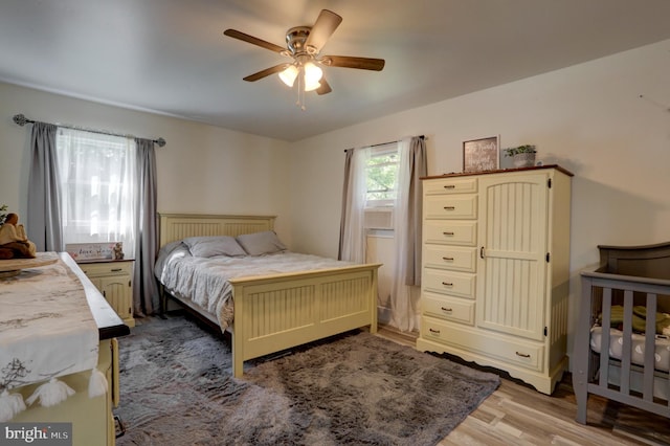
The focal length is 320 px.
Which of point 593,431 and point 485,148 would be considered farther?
point 485,148

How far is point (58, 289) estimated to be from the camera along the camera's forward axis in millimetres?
1144

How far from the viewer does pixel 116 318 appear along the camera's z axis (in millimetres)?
921

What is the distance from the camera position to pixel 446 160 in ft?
11.1

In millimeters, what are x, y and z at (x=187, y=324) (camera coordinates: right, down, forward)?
(-1664, 1143, 3633)

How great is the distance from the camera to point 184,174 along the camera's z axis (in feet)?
13.9

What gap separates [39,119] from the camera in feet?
10.7

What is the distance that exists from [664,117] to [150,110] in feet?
15.8

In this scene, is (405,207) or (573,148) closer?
(573,148)

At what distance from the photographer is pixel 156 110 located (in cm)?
385

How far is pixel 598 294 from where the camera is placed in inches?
90.3

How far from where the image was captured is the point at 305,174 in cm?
508

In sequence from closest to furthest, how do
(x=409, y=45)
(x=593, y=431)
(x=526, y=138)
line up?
(x=593, y=431) < (x=409, y=45) < (x=526, y=138)

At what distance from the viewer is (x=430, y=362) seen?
8.86ft

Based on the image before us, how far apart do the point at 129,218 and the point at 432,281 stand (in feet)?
11.5

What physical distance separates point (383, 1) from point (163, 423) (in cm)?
277

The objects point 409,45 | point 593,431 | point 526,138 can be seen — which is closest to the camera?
point 593,431

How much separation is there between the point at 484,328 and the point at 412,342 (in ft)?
2.66

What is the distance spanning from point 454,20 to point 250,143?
347cm

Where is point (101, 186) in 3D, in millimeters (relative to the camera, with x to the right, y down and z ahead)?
(-2636, -407, 3617)

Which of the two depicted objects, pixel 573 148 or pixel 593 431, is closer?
pixel 593 431

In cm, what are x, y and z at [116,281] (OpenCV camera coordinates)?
(-233, 62, 343)

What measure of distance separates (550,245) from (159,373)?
10.0 ft
